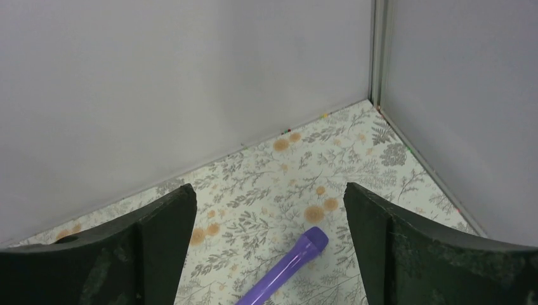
1. what sideways move puts the gripper in line with the purple handle (inches)? Write numbers in words.
right: three inches
2. If the end effector travels 3 inches straight along where it's pointed, does it stop short of the purple handle?
yes
